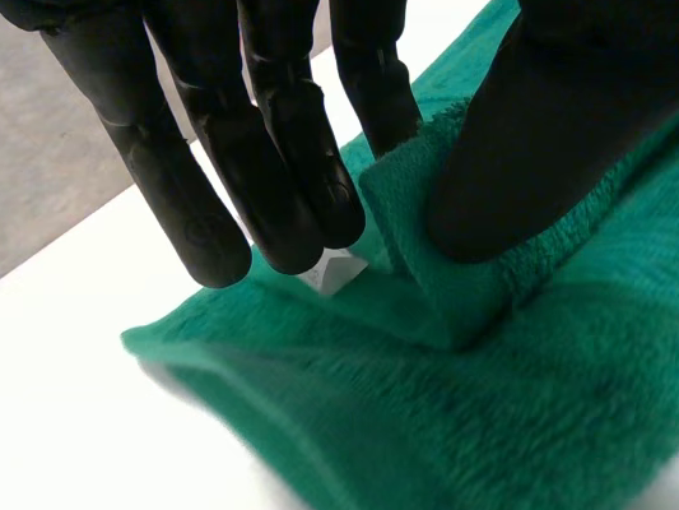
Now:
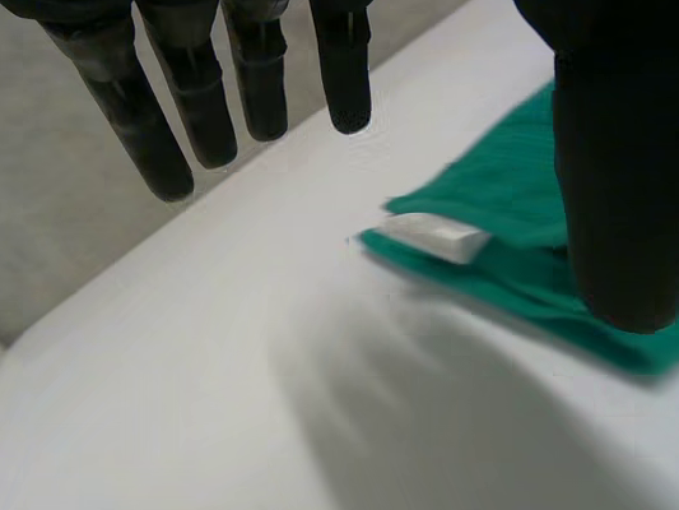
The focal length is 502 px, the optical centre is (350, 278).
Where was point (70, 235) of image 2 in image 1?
out of view
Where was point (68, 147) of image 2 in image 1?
out of view
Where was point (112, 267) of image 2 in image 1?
out of view
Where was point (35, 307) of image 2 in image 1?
out of view
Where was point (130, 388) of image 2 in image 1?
out of view
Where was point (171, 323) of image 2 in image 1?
out of view
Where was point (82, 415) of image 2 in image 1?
out of view
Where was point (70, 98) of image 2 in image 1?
out of view
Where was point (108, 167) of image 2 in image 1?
out of view
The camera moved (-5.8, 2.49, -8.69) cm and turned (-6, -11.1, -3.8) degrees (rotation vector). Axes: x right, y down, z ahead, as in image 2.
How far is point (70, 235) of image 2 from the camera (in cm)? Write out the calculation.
In image 1: out of view, so can't triangulate
Depth by eye ≈ 67.0 cm
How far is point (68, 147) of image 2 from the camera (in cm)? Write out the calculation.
In image 1: out of view, so can't triangulate
Depth by eye ≈ 63.2 cm
